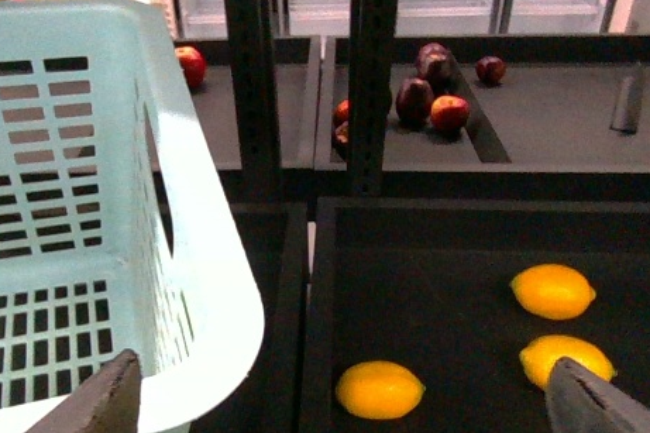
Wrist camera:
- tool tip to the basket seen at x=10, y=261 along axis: 27.2 cm.
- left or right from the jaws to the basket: Left.
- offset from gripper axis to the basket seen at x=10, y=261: Left by 21.9 cm, down by 14.4 cm.
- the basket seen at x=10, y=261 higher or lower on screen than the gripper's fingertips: Higher.
